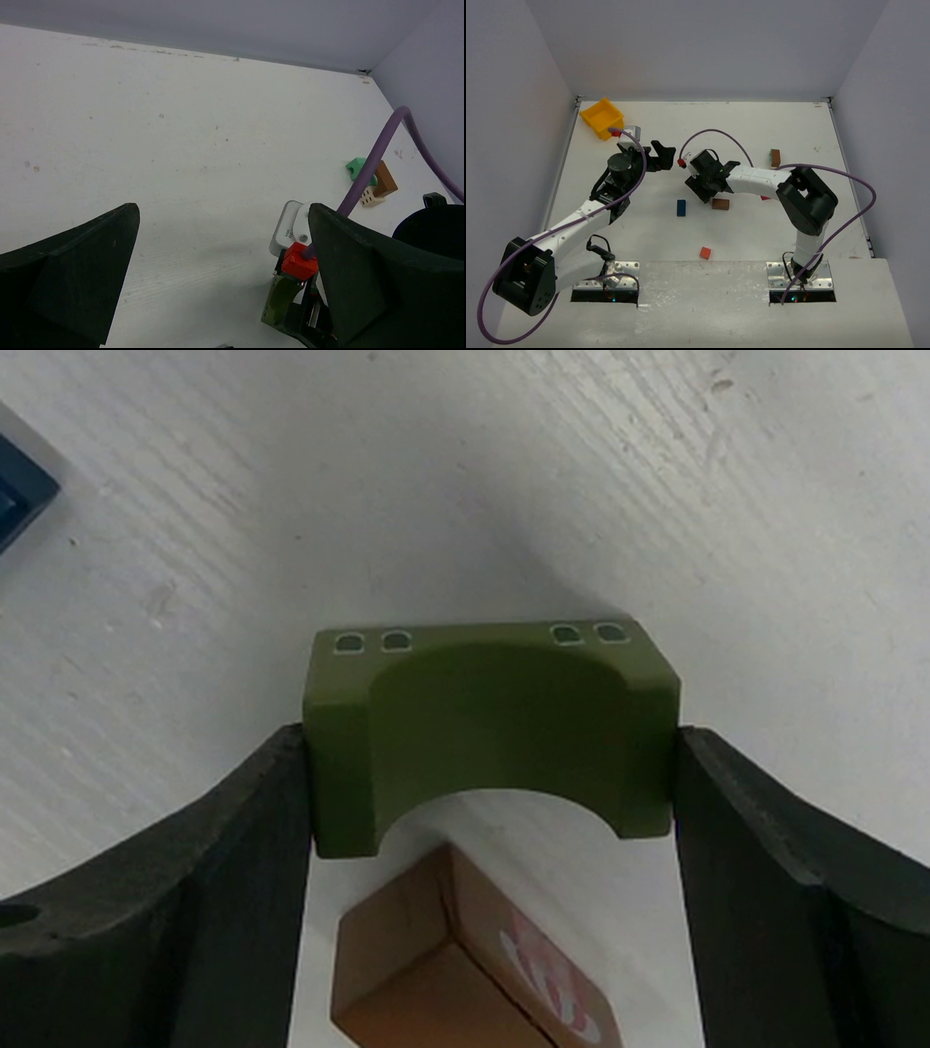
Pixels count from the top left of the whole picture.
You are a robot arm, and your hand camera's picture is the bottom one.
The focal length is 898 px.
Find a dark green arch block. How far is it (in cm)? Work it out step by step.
Pixel: (494, 724)
Endpoints: (310, 744), (677, 729)
Span in the image = √((677 - 310)² + (744 - 729)²) = 367 px
Physical span ≈ 5.8 cm
Distance = focal length × physical span / span in the image = 898 × 5.8 / 367 = 14.2 cm
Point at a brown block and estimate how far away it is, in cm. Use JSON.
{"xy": [483, 1014], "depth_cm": 15.9}
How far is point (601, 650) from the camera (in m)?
0.150
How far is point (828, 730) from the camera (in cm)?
18.0
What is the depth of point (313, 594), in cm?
15.8
